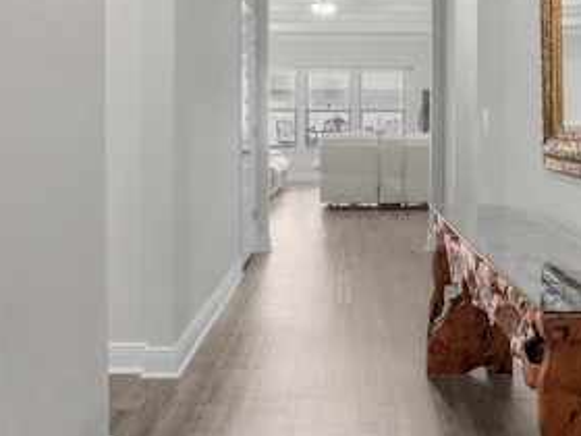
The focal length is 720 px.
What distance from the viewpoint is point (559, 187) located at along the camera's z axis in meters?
2.74

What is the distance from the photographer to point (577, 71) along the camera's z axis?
2.45 m

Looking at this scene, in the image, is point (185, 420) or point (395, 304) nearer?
point (185, 420)

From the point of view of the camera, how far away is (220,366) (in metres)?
3.35

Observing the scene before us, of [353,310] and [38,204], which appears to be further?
[353,310]

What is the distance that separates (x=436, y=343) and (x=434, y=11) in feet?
11.5

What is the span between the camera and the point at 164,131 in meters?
3.12

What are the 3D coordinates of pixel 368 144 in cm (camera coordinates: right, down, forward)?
(94, -88, 853)

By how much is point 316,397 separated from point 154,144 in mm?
1235

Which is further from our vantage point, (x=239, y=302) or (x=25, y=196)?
(x=239, y=302)

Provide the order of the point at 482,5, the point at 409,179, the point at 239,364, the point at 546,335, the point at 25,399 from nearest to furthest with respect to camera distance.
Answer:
the point at 546,335
the point at 25,399
the point at 239,364
the point at 482,5
the point at 409,179

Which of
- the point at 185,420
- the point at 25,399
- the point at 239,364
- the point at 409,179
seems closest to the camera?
the point at 25,399

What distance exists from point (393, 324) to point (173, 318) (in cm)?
126

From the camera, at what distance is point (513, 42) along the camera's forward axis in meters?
3.44

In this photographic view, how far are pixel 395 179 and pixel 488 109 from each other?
4439 millimetres

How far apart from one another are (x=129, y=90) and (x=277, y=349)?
1.39 m

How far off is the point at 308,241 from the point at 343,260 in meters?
0.91

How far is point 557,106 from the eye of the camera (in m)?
2.68

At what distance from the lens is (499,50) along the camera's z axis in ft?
12.4

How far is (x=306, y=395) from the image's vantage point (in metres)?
2.99

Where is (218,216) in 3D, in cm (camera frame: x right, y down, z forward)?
(-41, -2, 435)

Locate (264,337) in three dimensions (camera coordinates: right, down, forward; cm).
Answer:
(-12, 59, 375)

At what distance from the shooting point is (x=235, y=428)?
2.71 metres
